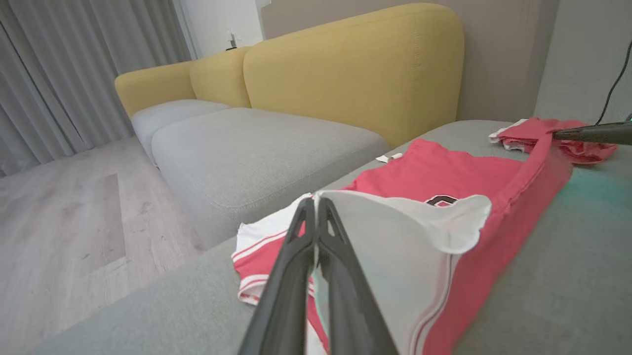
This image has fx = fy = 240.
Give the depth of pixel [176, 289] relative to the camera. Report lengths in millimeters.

279 mm.

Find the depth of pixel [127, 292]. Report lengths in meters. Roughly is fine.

0.77 m.

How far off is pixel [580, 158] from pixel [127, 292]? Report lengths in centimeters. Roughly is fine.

118 cm.

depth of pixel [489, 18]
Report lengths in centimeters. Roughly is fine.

70 cm.

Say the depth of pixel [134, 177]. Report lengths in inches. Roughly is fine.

65 in.

